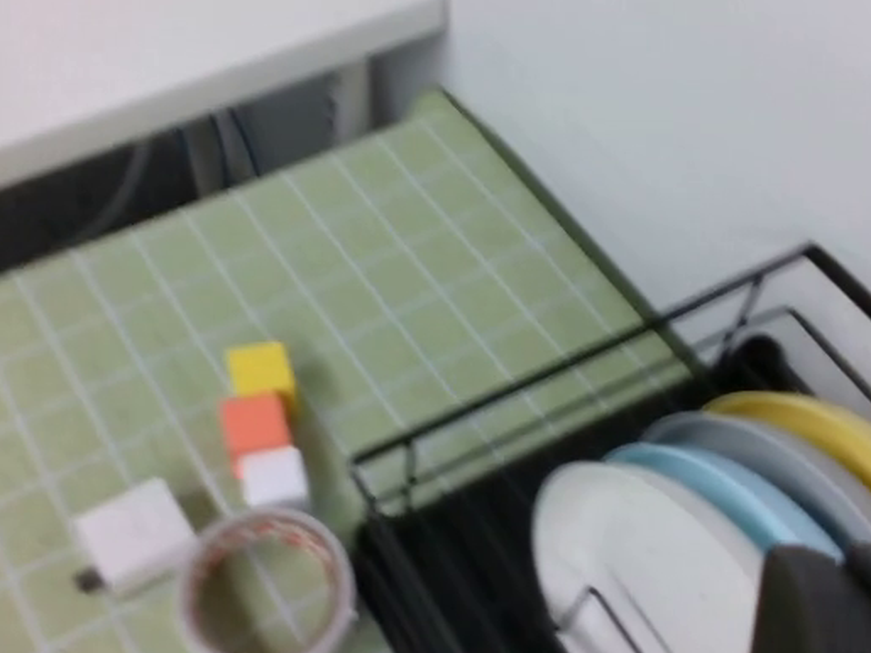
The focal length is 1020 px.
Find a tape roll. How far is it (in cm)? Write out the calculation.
Pixel: (291, 526)
Edges: (179, 623), (352, 574)
Span in pixels = √((352 - 179)² + (623 - 574)²) = 180 px
True span ≈ 9.1 cm
Distance from the camera = focal length × true span / span in pixels = 1020 × 9.1 / 180 = 51.6 cm
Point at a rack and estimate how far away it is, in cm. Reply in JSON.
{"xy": [450, 488], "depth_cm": 60.8}
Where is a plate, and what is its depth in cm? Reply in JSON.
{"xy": [773, 521], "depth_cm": 41.1}
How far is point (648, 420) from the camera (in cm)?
61.5
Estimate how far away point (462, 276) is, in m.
0.695
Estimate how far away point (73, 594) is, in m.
0.573
